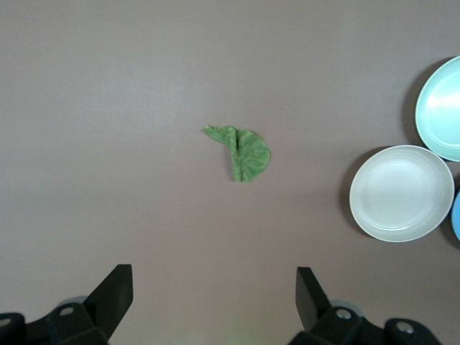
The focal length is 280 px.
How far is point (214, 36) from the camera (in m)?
0.542
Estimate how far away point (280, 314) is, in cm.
64.6
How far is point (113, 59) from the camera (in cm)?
56.5
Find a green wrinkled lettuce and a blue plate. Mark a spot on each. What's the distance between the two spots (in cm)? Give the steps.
Green wrinkled lettuce: pixel (249, 152), depth ~ 57.0 cm
Blue plate: pixel (438, 102), depth ~ 52.5 cm
Offset across the image ~ 36.9 cm
Depth offset = 57.0 - 52.5 = 4.5 cm
Straight-line distance = sqrt(offset across the image**2 + depth offset**2) = sqrt(36.9**2 + 4.5**2) = 37.2 cm
